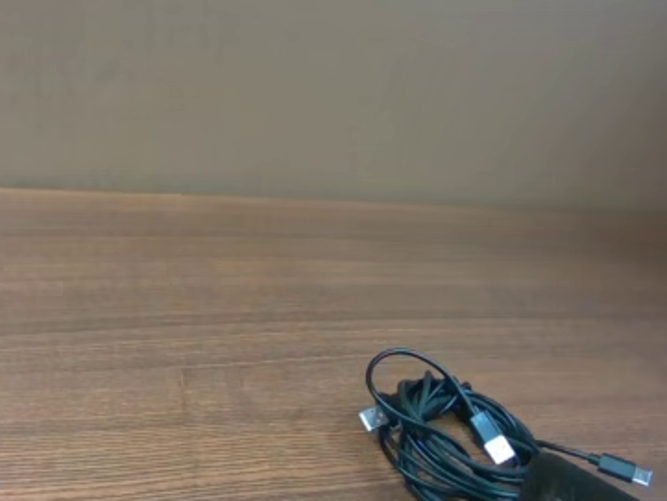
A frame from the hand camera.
[request] Tell me how far into the scene point (148, 429) sits, measured from the camera.
[A] 477 mm
[B] 324 mm
[reply] [B]
[request] I'm trying to figure out if point (89, 12) or point (318, 67) is closer to the camera. Which?
[A] point (89, 12)
[B] point (318, 67)
[reply] [A]
[request] Work out whether point (172, 439) or point (266, 326) is the more distant one.
[A] point (172, 439)
[B] point (266, 326)
[reply] [B]
[request] Looking at this photo, what's the depth of point (654, 246)?
[A] 742 mm
[B] 520 mm
[reply] [A]
[request] Tell me if point (584, 154) is beyond 370 mm from the camera.
[A] Yes
[B] No
[reply] [A]
